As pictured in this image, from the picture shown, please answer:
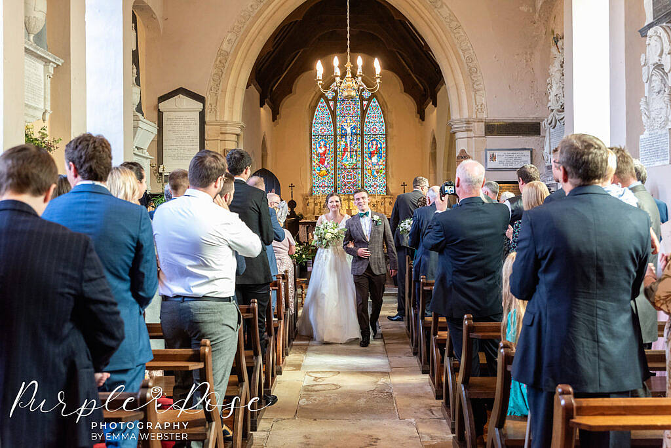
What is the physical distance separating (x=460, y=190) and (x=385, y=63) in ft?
49.5

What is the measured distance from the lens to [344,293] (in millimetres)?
5867

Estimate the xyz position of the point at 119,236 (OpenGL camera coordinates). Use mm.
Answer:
(-713, -42, -2096)

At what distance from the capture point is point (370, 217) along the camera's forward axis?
5883mm

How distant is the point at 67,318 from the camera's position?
160 cm

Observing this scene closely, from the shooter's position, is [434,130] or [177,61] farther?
[434,130]

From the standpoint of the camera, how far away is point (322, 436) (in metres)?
3.36

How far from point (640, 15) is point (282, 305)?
3586mm

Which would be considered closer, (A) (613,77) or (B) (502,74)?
(A) (613,77)

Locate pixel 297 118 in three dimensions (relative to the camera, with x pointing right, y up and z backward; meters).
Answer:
(-1.11, 3.13, -18.75)

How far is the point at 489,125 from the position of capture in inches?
379

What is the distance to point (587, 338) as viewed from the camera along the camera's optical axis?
189cm

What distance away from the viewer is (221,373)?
8.79 feet

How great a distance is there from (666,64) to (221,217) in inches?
134

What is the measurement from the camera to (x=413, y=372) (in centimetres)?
483

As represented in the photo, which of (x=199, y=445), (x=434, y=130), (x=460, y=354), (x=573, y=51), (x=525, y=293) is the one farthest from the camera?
(x=434, y=130)

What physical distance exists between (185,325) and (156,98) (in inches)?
304

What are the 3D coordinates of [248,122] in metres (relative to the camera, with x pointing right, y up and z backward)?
(-1.89, 2.21, -13.74)

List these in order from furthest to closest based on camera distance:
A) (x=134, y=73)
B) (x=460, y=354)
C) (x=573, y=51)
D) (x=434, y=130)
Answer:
(x=434, y=130) > (x=134, y=73) > (x=573, y=51) > (x=460, y=354)

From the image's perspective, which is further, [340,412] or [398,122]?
[398,122]

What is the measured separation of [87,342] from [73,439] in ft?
0.80

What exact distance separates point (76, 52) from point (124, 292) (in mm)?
4752

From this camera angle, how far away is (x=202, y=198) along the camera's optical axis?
8.75ft
